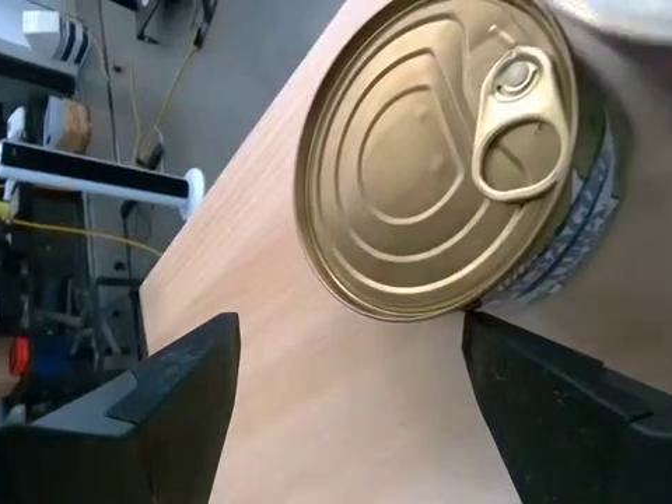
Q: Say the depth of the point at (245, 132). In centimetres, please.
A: 215.8
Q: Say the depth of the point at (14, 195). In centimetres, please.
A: 204.6
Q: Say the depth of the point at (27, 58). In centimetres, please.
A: 367.9
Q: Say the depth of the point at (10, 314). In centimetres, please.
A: 173.9
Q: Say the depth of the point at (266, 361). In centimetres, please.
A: 20.6
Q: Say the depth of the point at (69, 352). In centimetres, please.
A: 261.9
